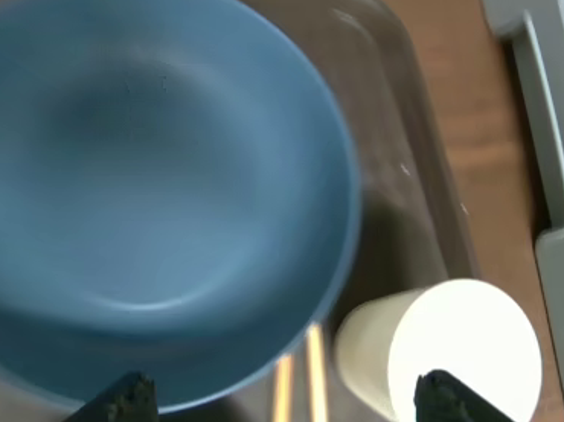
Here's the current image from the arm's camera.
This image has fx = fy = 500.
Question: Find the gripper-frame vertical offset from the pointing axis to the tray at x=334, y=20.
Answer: The up/down move of the end effector in its own frame that lines it up with the tray at x=334, y=20 is 0.048 meters up.

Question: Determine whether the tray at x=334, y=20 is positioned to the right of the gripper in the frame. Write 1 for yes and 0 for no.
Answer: 1

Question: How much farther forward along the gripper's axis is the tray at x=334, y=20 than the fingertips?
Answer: To be level with the tray at x=334, y=20, the gripper must still advance 0.274 meters.

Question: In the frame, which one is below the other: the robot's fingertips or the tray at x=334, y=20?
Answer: The robot's fingertips appear below the tray at x=334, y=20 in the frame.

